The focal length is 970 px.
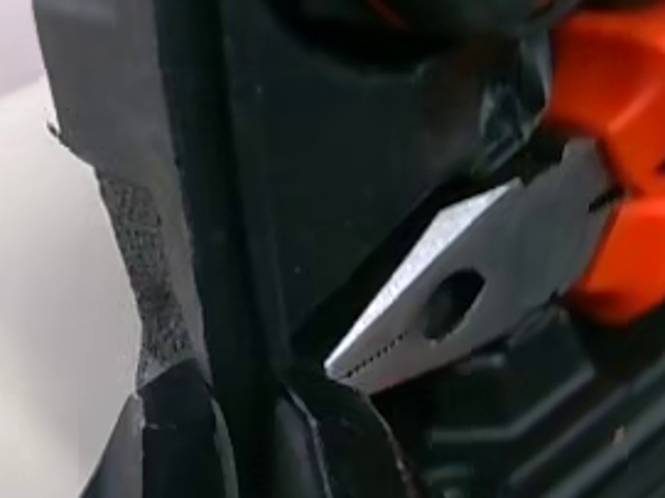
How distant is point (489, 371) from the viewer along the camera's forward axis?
0.419 feet

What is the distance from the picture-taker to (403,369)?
0.375 ft

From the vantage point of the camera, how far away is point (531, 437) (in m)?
0.13

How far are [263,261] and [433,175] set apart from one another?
0.03 meters

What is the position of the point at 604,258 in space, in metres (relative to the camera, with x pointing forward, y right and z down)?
(0.133, 0.034, 0.002)

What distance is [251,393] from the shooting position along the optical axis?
0.288ft

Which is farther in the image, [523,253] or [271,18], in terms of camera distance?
[523,253]

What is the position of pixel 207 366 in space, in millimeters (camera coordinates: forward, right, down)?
(85, -11, 10)

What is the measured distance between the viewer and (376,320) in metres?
0.10

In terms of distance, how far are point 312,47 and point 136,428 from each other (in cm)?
3.7

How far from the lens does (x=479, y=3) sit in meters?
0.09

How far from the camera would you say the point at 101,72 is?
8.1cm

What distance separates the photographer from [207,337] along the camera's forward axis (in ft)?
0.27

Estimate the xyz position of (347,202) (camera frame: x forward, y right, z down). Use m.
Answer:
(0.099, 0.001, -0.004)

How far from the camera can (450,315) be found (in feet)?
0.38

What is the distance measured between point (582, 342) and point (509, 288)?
0.073 feet

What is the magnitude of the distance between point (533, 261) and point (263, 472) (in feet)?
0.16

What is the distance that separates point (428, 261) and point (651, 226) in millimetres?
38

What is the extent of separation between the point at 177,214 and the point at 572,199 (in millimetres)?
60
